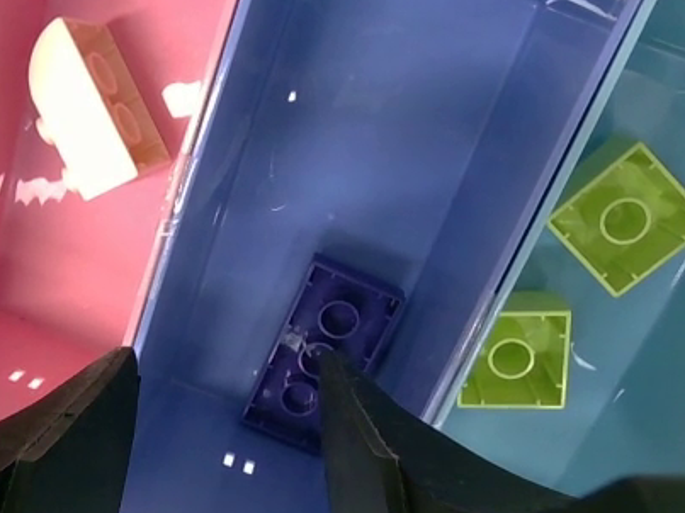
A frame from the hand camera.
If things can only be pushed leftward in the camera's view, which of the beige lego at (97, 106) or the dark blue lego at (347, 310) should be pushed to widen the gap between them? the beige lego
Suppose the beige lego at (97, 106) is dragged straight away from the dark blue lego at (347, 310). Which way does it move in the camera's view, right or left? left
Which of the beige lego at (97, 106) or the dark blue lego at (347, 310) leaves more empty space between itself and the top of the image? the dark blue lego
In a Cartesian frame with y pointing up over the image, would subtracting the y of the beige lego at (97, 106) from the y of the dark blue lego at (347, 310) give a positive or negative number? negative
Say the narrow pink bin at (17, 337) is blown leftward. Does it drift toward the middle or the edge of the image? the edge
